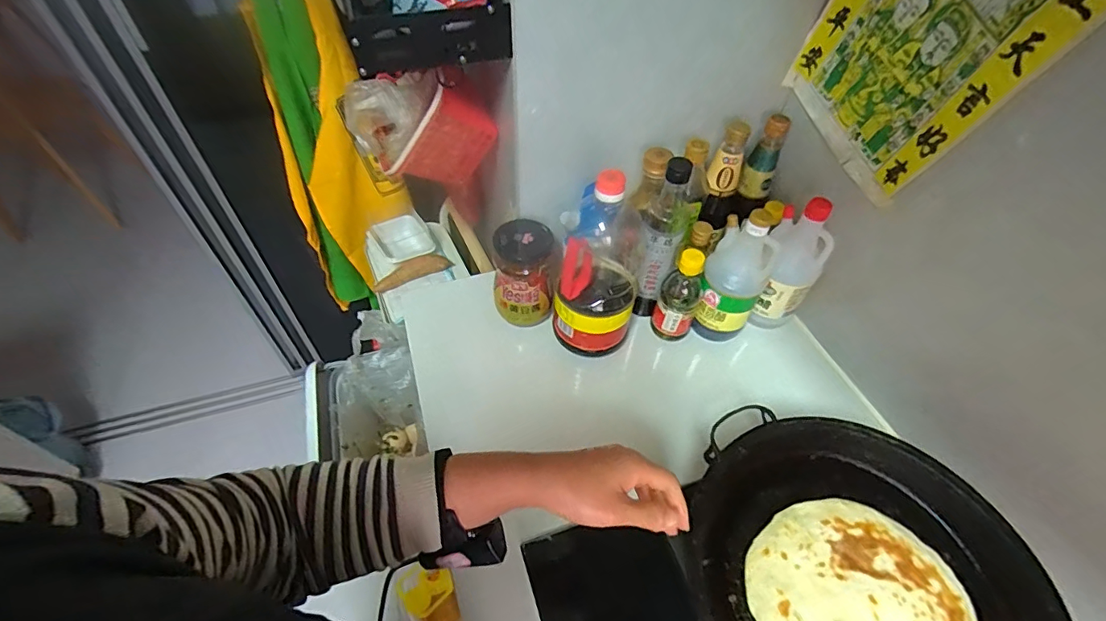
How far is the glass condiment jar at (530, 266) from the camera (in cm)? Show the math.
Endpoints: (526, 218), (526, 327)
True size: about 16.0 cm
Size in pixels = 327 - 218 = 109 px
Focal length: about 490 px
Depth = focal length * true size / size in pixels = 490 * 16.0 / 109 = 71.9 cm
